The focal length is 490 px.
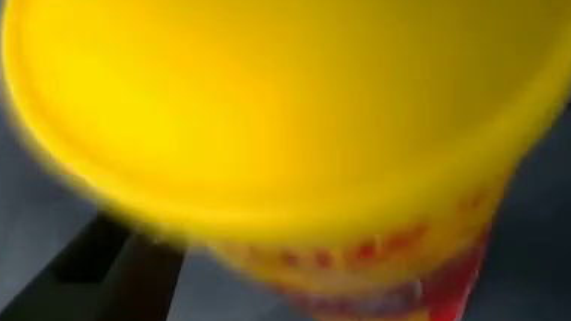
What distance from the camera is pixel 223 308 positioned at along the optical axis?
0.245m

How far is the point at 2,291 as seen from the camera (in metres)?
0.281

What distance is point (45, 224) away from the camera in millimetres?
296

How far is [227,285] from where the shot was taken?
0.250 metres

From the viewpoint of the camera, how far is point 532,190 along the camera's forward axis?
0.751 feet

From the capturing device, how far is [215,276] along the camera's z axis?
0.835ft

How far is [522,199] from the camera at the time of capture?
0.228 metres

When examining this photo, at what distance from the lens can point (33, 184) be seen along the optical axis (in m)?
0.312

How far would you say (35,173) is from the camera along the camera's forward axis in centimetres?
31.6
